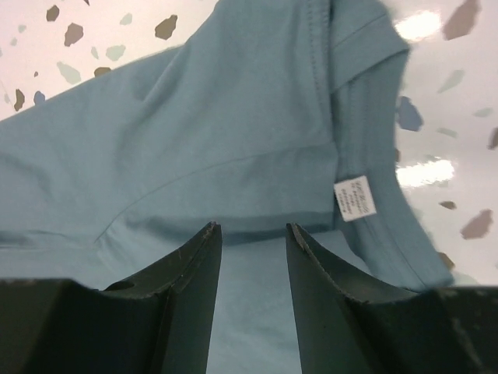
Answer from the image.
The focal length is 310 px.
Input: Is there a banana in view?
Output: no
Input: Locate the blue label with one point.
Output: I can't find the blue label in this picture.
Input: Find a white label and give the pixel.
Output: (354, 199)
